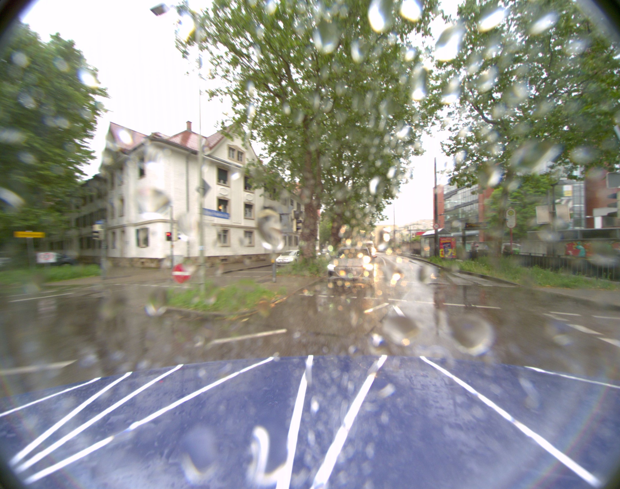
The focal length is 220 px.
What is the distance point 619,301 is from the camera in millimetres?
6736

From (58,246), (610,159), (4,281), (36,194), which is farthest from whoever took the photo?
(58,246)

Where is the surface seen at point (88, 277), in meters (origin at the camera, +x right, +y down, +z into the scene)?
(-13.98, 1.90, 13.68)

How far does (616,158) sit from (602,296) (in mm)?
4738

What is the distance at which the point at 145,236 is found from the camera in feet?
60.4

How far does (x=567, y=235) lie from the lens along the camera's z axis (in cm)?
1879

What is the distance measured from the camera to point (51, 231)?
14.5 m

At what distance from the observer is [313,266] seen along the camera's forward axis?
1311 cm

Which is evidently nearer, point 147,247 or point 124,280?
point 124,280

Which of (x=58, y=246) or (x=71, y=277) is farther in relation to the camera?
(x=58, y=246)

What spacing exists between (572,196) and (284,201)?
44.3 metres

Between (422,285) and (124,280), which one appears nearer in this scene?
(422,285)

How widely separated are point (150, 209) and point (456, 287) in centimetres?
2555

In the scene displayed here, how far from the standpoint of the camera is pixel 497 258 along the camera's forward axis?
11.8 meters

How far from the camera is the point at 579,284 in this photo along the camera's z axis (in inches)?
320

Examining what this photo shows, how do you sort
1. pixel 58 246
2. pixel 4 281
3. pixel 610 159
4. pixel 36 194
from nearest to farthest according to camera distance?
pixel 610 159
pixel 4 281
pixel 36 194
pixel 58 246

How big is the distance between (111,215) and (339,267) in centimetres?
2558

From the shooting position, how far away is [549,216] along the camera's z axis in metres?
10.7

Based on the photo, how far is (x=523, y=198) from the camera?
3279 cm

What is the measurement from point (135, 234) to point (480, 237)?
55250mm

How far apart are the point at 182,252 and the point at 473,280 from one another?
2026cm

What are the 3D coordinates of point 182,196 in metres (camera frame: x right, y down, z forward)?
(-10.78, -4.22, 18.27)

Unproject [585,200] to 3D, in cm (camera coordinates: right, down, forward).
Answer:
(4458, -757, 3542)
